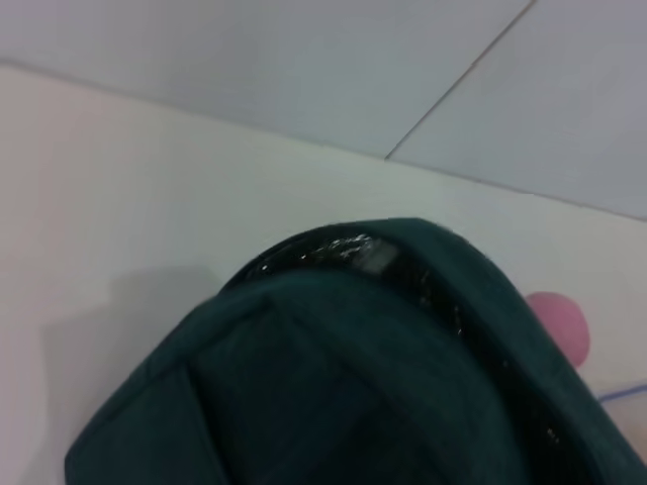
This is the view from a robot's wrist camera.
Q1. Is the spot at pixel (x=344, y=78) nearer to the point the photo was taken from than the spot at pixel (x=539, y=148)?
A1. yep

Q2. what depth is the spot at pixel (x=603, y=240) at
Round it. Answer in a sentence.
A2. The depth of the spot at pixel (x=603, y=240) is 68 centimetres.

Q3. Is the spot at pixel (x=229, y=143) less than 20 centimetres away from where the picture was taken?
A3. nope

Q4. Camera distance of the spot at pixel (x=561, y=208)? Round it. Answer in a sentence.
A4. The camera sees the spot at pixel (x=561, y=208) at a depth of 67 centimetres.

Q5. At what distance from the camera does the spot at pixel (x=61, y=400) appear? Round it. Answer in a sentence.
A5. Relative to the camera, the spot at pixel (x=61, y=400) sits at a depth of 31 centimetres.

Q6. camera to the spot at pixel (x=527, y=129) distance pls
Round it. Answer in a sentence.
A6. Measured from the camera, the spot at pixel (x=527, y=129) is 55 centimetres away.

